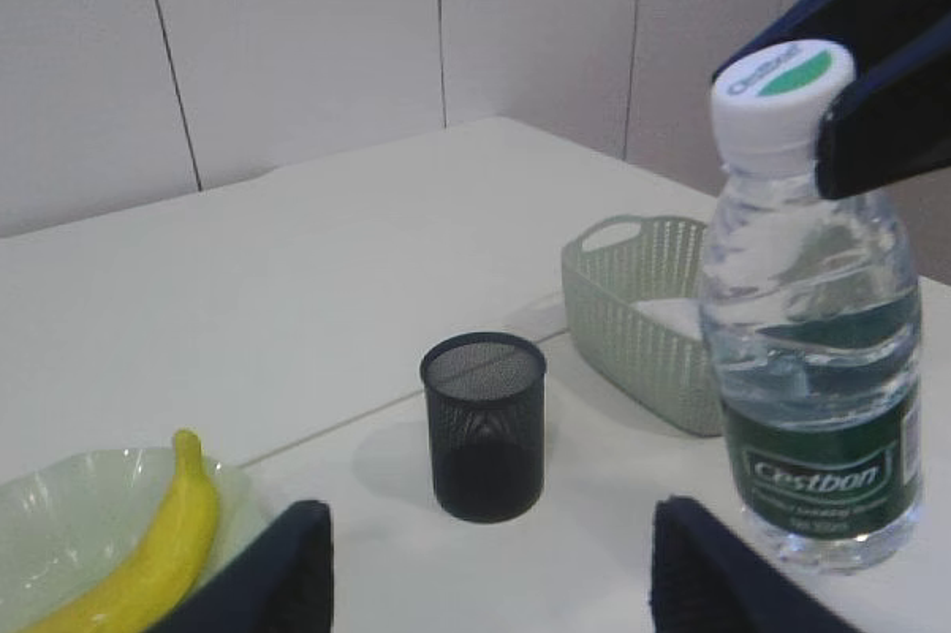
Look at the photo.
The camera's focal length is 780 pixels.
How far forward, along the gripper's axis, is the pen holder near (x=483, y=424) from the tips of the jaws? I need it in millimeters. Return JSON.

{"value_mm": 334}

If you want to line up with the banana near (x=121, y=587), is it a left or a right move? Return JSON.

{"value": "left"}

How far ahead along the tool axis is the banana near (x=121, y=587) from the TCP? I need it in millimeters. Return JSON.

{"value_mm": 266}

